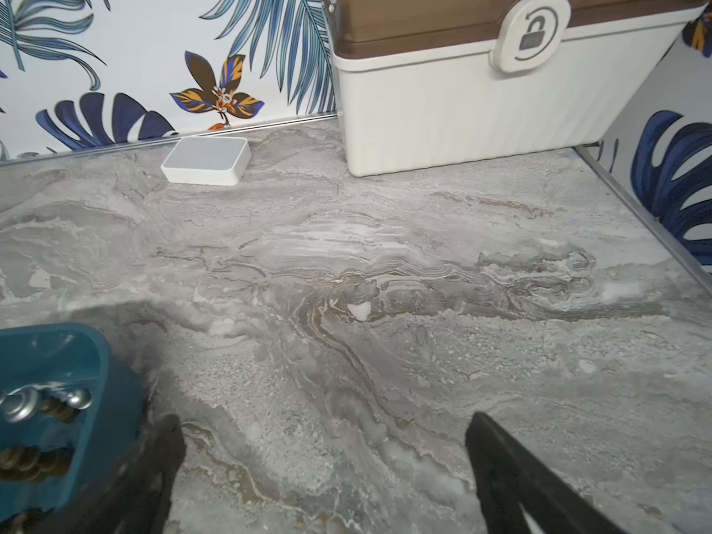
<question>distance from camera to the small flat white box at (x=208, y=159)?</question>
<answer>Approximately 38.2cm.</answer>
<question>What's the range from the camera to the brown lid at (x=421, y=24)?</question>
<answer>Approximately 25.9cm.</answer>
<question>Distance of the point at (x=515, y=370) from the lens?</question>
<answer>Approximately 25.6cm.</answer>
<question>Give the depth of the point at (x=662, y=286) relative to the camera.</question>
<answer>Approximately 30.0cm.</answer>
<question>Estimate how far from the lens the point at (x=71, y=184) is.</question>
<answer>Approximately 39.4cm.</answer>
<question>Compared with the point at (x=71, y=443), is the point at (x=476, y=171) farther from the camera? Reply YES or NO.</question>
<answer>YES.</answer>
